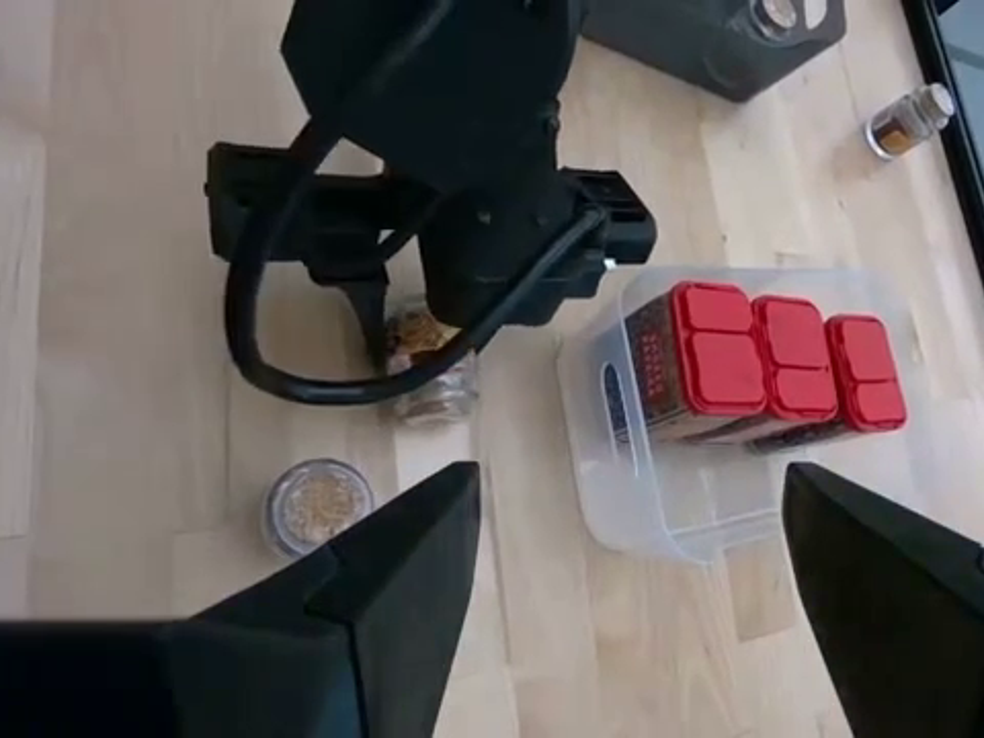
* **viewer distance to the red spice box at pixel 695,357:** 31.1 cm
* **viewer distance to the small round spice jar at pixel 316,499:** 24.8 cm
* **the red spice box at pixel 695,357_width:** 6.1 cm
